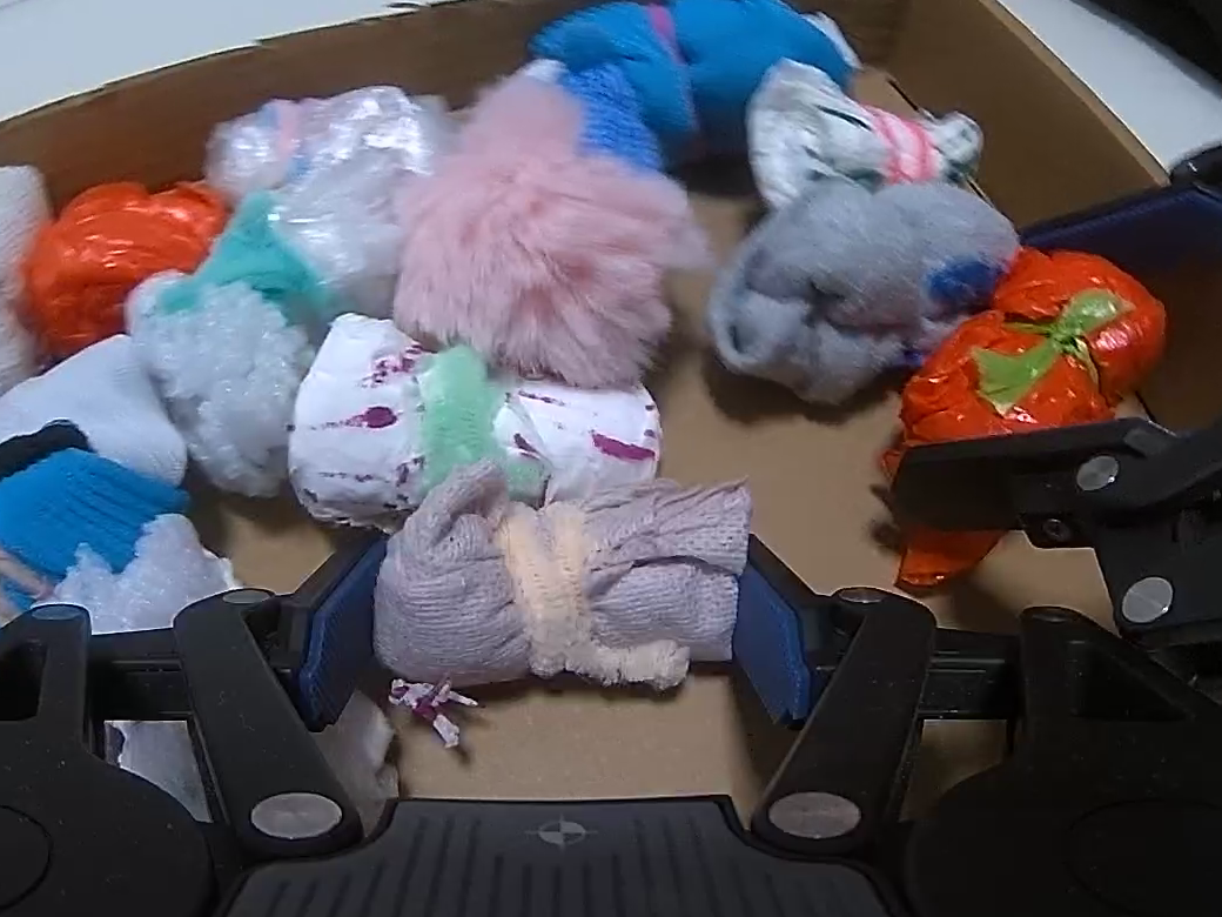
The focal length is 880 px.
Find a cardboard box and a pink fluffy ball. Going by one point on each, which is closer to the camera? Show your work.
Cardboard box: at (938, 44), depth ≈ 23.4 cm
Pink fluffy ball: at (539, 255), depth ≈ 15.6 cm
Depths: 15.6 < 23.4
Closer to the camera: pink fluffy ball
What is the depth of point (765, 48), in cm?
19.8
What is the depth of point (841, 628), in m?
0.106
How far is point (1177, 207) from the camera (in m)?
0.149
